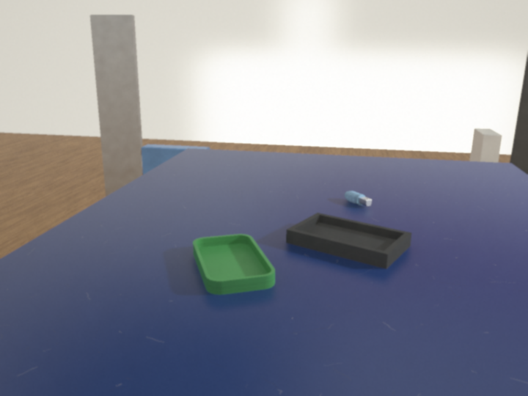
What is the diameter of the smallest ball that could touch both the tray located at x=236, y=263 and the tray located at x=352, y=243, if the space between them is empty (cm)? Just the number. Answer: 3.3
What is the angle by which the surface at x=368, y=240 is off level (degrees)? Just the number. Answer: 0
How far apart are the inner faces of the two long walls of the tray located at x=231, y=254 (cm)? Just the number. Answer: 4.7
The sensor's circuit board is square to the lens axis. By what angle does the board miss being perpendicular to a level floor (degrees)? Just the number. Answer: 17
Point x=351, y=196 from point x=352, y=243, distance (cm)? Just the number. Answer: 13.4
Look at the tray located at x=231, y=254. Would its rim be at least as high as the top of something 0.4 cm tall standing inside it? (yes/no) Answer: yes
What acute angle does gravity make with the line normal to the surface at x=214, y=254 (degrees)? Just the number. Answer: 0
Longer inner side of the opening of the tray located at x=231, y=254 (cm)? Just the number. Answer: 8.2
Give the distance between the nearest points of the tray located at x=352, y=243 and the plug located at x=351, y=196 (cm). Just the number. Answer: 7.8
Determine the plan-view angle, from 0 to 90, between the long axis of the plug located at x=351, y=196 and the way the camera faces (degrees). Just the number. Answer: 31
